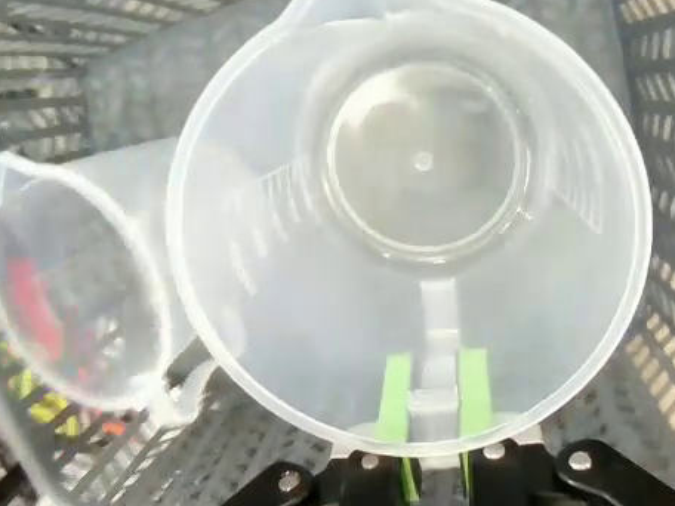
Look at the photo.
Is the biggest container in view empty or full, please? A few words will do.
It looks empty
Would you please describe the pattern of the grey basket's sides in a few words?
Rows of slotted holes
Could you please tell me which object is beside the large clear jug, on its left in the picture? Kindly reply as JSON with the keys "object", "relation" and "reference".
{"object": "smaller clear jug", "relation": "left of", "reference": "large clear jug"}
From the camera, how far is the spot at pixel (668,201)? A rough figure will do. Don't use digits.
nineteen centimetres
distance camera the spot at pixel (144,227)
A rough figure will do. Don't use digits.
seventeen centimetres
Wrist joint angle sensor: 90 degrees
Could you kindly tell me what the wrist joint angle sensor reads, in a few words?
90 degrees
